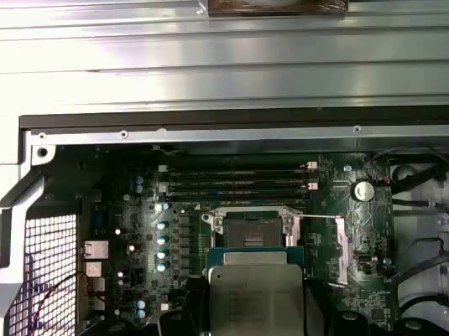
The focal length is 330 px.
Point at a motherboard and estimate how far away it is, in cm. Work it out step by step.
Pixel: (156, 209)
Edge pixels: (89, 234), (392, 241)
Span in the image = √((392 − 89)² + (241 − 234)²) = 303 px
Actual span ≈ 30.4 cm
Distance from the camera = focal length × actual span / span in the image = 330 × 30.4 / 303 = 33.1 cm
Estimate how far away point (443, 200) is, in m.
0.350
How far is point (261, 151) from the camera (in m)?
0.333
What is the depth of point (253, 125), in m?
0.196
